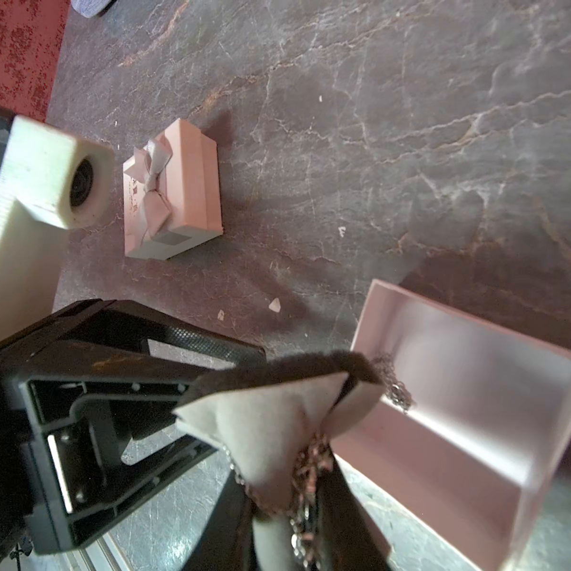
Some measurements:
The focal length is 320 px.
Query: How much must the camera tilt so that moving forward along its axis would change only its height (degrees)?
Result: 35°
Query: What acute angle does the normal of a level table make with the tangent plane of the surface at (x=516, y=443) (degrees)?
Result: 89°
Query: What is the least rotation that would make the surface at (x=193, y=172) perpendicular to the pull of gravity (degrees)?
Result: 89°
